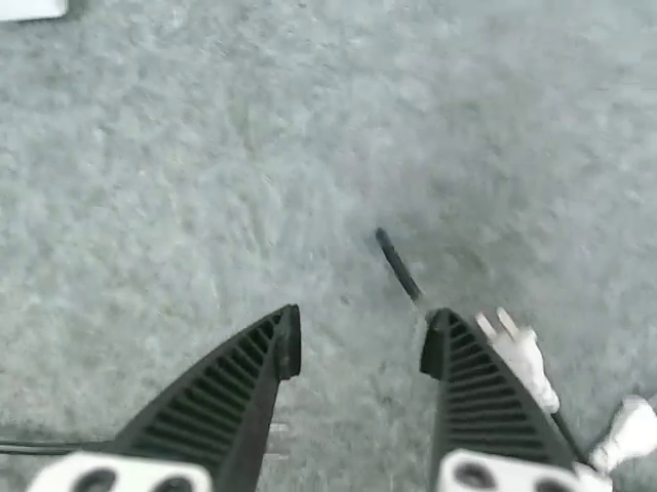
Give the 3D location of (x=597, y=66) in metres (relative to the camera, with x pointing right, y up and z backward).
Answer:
(0.143, 0.100, -0.256)

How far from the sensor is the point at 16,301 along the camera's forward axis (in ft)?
0.628

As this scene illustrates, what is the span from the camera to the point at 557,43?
9.97 inches

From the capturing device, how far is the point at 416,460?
0.215m

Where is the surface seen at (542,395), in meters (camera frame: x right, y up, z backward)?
(0.096, -0.071, -0.220)

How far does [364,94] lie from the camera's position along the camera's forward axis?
0.754 ft

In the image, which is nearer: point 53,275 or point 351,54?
point 53,275

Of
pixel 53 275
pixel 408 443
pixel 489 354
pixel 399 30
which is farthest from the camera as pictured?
pixel 399 30

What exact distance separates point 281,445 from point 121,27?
20.3 cm

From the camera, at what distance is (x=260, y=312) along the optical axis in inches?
8.22

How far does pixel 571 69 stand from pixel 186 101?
7.97 inches

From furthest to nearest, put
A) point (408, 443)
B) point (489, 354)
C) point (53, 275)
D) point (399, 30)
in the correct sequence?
1. point (399, 30)
2. point (408, 443)
3. point (53, 275)
4. point (489, 354)

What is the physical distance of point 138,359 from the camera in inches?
7.79

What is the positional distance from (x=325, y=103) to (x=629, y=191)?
17.0cm

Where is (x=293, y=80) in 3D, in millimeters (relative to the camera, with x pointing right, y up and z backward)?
(-22, 80, -224)

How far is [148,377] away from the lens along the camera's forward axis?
198mm

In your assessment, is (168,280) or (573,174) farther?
(573,174)

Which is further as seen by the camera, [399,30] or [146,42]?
[399,30]

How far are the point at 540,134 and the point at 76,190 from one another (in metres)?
0.226

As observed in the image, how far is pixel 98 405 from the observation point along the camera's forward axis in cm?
19.4

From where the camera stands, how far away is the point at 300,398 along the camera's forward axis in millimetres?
208

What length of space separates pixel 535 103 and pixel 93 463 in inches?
9.85

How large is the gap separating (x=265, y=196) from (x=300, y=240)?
0.026 m
